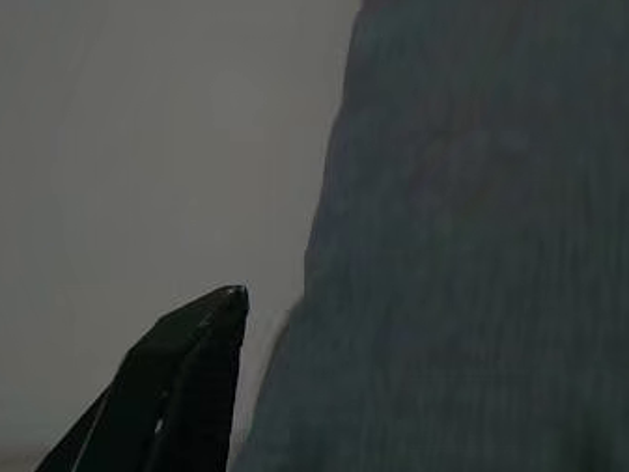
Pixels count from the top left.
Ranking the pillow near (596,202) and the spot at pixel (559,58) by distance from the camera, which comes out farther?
the spot at pixel (559,58)
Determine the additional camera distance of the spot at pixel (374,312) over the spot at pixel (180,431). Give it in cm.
around 16.6 centimeters
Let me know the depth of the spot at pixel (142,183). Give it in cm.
around 41.2 centimeters
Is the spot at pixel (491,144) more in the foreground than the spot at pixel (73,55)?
yes
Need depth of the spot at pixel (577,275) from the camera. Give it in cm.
around 23.4 centimeters
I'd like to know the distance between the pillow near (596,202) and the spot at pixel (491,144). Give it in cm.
around 4.8 centimeters
